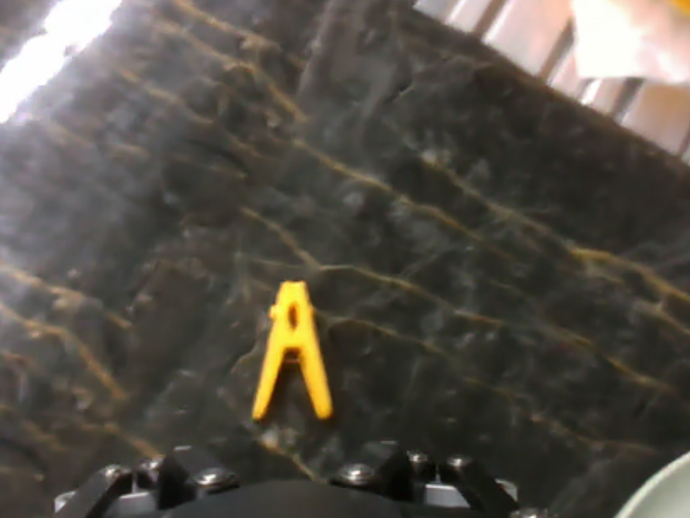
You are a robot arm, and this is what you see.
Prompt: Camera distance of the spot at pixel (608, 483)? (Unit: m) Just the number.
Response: 0.330

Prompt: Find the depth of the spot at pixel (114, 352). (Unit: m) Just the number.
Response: 0.302

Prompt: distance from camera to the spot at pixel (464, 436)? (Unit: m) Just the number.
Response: 0.323

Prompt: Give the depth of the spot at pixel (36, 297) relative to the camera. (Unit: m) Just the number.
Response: 0.301

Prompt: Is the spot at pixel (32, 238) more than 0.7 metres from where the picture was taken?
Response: no

